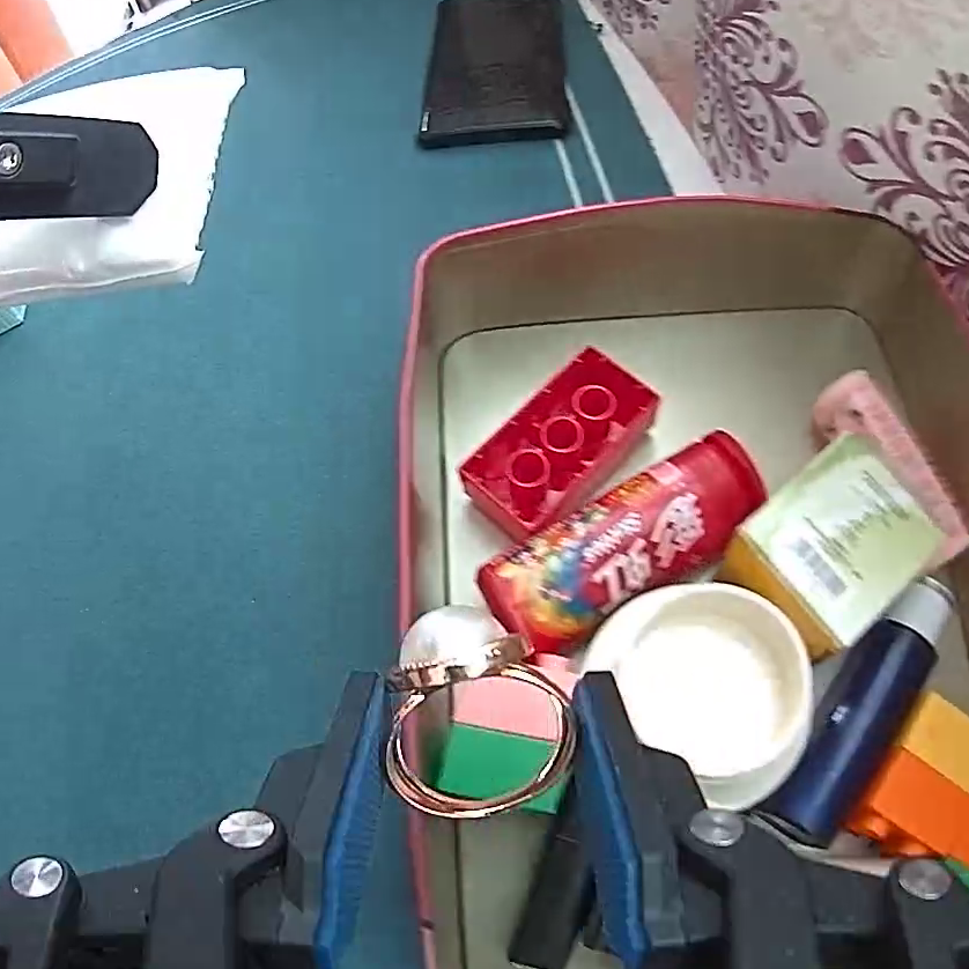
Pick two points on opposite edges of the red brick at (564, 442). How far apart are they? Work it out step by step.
Physical size ≈ 6.8 cm
Opposite edges: (486, 517), (635, 375)
Size in the image = √((635 − 486)² + (517 − 375)²) = 206 px
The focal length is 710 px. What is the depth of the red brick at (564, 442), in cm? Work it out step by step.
Depth = focal length × physical size / size in the image = 710 × 6.8 / 206 = 23.4 cm
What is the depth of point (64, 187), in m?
0.086
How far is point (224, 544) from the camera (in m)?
0.252
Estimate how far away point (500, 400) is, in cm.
25.4
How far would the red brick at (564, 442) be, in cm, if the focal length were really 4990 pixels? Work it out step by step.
Depth = focal length × physical size / size in the image = 4990 × 6.8 / 206 = 164.7 cm
